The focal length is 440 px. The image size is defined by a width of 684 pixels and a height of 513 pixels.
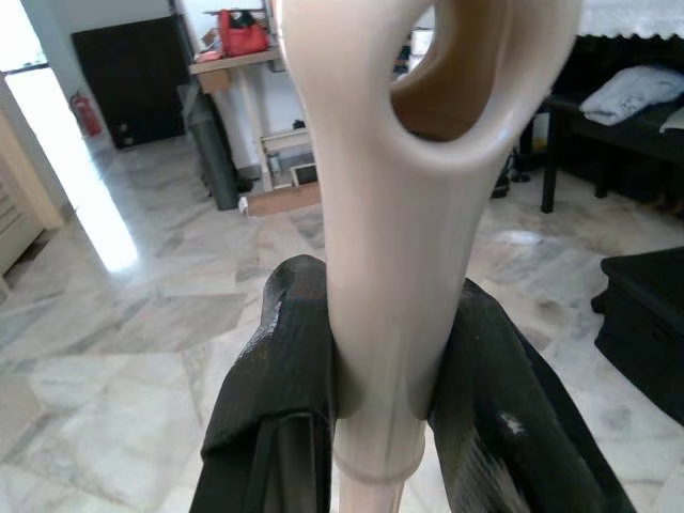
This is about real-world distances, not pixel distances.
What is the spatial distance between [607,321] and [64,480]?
1307 millimetres

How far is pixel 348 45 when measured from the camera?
0.061 metres

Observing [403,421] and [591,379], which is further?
[591,379]

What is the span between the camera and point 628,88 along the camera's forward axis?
122.2 centimetres

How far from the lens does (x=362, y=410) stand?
80 mm

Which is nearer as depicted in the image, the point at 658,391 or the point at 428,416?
the point at 428,416

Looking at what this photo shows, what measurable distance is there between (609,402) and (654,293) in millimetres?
261

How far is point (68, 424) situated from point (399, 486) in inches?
51.90

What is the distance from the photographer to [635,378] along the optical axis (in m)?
0.948

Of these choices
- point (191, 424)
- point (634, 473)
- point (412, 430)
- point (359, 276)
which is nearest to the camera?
point (359, 276)

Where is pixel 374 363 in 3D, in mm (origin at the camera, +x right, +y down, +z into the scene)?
(5, 18, 70)

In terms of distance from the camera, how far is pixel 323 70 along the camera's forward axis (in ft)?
0.207

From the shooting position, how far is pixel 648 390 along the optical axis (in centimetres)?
92.4

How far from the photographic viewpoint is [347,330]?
0.069 m

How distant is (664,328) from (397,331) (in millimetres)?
1006

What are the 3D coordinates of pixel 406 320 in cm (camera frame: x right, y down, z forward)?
(0.9, 1.0, 6.5)

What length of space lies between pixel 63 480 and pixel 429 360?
1249 mm

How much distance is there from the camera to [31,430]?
1144 millimetres

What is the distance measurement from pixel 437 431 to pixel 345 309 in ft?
0.104

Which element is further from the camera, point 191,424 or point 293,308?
point 191,424

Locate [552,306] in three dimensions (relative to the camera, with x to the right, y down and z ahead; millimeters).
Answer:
(583, 144, 1219)

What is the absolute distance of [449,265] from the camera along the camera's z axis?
0.204 feet

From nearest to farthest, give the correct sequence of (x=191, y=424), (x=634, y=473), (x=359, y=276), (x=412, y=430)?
1. (x=359, y=276)
2. (x=412, y=430)
3. (x=634, y=473)
4. (x=191, y=424)
